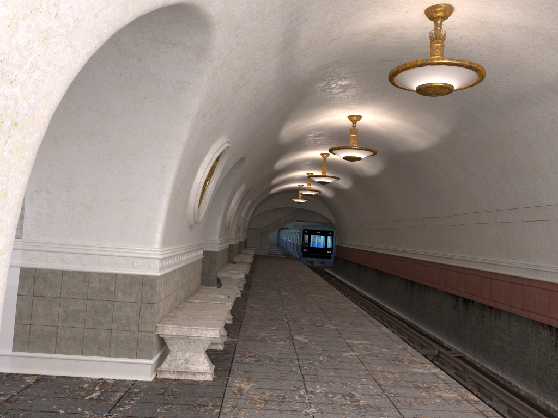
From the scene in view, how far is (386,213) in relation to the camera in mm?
17253

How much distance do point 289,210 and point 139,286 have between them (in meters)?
25.7

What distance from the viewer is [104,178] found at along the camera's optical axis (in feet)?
14.9

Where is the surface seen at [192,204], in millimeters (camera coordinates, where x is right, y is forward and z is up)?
(-1032, 5771, 55)

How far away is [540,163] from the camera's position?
7.35 meters

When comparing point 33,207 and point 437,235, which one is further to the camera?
point 437,235

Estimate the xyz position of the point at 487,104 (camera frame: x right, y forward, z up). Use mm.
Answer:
(3160, 7325, 1582)

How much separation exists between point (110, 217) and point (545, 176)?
6.35m

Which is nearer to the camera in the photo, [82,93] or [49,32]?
[49,32]

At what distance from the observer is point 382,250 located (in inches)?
726

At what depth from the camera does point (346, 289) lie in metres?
22.2

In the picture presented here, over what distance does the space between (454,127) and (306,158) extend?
7.25 m

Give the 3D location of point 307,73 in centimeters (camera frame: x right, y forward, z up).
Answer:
(39, 658, 184)

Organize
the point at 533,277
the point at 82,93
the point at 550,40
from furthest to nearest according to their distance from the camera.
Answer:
the point at 533,277, the point at 550,40, the point at 82,93

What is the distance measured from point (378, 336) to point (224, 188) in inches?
184

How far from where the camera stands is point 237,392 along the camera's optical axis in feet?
14.2

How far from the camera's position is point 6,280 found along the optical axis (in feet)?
6.06

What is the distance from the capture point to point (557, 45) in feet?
17.4

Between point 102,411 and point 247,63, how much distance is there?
3.28 m

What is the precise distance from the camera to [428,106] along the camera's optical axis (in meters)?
8.49

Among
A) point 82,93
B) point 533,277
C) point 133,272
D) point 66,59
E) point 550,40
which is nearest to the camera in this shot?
point 66,59

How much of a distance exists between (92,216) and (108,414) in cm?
181

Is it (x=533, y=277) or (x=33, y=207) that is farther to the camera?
(x=533, y=277)
